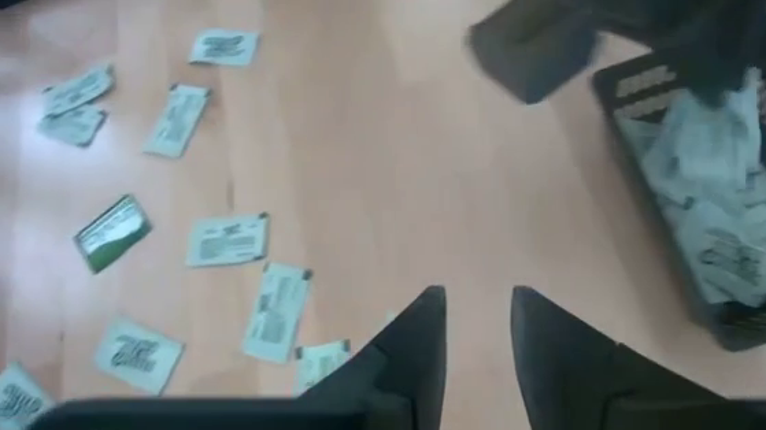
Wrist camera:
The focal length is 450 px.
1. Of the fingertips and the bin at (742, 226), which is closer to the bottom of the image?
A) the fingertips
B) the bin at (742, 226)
A)
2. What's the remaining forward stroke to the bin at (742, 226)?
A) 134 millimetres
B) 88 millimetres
A)
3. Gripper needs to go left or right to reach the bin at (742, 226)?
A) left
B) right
B)
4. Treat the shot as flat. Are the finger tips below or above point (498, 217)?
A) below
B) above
A)
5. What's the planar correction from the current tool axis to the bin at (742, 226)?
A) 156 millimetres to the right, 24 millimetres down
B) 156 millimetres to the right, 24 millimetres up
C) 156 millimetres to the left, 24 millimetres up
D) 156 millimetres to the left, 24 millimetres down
A)
